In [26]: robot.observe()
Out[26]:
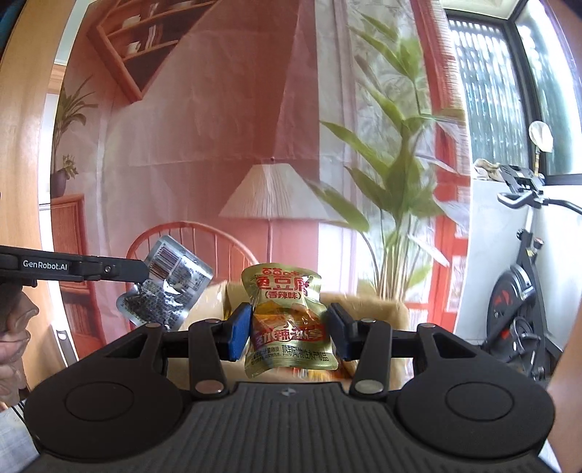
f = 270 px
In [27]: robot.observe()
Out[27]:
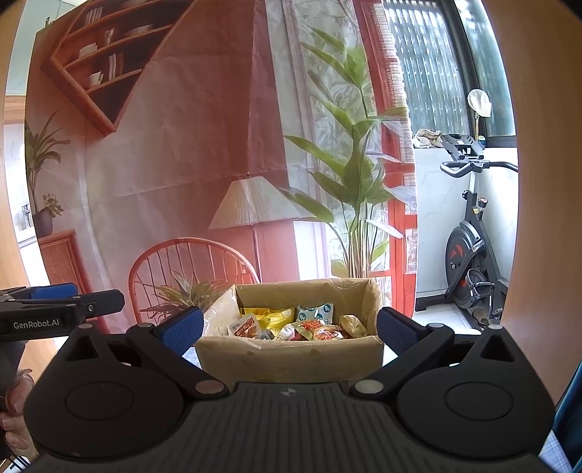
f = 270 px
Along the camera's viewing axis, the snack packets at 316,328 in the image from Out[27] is 418 mm out.
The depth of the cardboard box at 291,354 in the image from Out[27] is 346 mm.
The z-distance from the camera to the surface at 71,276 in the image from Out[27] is 656 mm.
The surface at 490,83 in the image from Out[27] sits 1185 mm from the camera.
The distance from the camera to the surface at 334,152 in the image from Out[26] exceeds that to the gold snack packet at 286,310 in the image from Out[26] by 432 mm.
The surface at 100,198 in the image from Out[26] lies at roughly 614 mm from the camera.
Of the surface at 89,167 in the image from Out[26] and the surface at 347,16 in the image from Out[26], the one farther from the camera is the surface at 89,167 in the image from Out[26].
